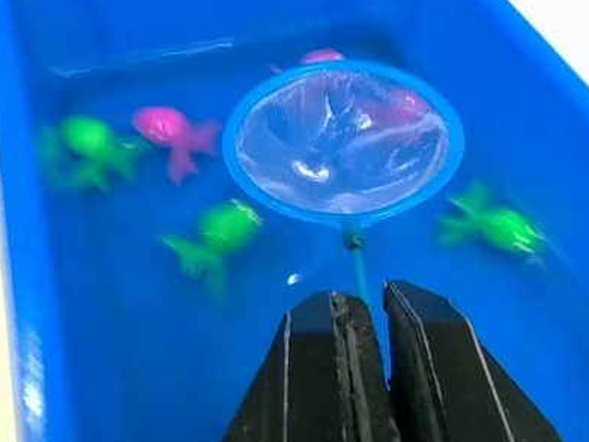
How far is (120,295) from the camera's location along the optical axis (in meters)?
0.202

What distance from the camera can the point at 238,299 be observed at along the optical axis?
7.85 inches

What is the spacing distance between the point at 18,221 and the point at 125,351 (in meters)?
0.053

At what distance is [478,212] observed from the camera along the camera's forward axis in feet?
0.743

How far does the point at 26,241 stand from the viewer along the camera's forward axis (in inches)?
6.20

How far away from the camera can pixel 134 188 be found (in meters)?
0.230

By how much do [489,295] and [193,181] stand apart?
119 millimetres

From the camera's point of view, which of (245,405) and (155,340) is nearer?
(245,405)

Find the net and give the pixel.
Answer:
[343,145]

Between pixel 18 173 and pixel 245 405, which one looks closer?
pixel 245 405

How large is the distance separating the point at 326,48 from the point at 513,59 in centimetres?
10.0

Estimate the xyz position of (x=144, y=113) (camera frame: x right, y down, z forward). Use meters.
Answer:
(-0.061, -0.044, 0.250)

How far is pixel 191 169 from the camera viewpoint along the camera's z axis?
0.771 feet

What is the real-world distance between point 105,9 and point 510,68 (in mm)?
165

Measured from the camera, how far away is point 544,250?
21.4cm

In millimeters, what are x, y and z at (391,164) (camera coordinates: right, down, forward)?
(30, -17, 183)

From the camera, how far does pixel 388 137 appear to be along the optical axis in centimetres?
18.9

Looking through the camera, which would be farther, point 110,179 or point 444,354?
point 110,179
